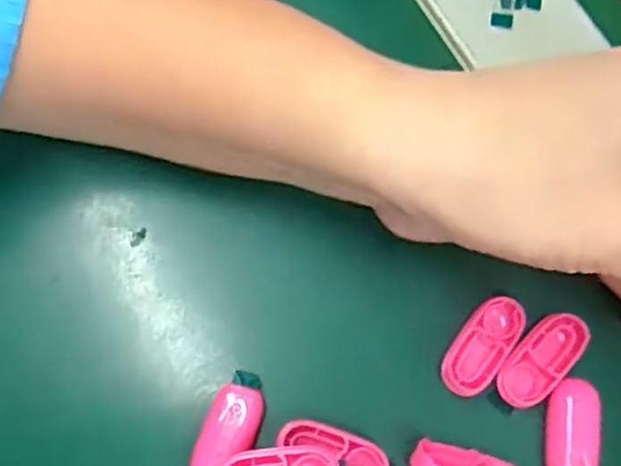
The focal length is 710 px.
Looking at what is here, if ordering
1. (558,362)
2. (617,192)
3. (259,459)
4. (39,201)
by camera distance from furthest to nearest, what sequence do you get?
(39,201) → (558,362) → (259,459) → (617,192)

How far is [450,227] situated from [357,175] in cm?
2.7

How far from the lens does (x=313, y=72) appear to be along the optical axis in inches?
6.84

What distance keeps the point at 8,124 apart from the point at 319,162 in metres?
0.104

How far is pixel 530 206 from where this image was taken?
16.8 centimetres

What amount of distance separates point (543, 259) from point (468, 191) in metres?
0.026

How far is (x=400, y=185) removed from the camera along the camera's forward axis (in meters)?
0.177

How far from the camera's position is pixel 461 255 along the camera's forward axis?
0.270m

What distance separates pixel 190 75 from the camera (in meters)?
0.179

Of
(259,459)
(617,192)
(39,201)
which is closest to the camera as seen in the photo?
(617,192)

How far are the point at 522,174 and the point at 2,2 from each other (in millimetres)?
137

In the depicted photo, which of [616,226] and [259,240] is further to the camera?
[259,240]

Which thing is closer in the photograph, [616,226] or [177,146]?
[616,226]

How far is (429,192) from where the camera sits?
0.173 meters

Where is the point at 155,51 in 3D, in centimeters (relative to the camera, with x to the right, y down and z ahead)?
(-3.9, -4.5, 17.8)

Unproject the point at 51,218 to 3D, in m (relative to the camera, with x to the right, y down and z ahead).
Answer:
(-0.094, -0.005, 0.258)

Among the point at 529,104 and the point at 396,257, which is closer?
the point at 529,104

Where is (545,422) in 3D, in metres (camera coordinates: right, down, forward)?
(0.073, 0.059, 0.223)

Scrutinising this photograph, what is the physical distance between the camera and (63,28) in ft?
0.596

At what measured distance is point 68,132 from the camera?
221 mm

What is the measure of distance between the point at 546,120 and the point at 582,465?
0.111m

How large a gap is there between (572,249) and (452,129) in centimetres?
4.1

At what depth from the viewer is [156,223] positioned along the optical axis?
0.881 feet
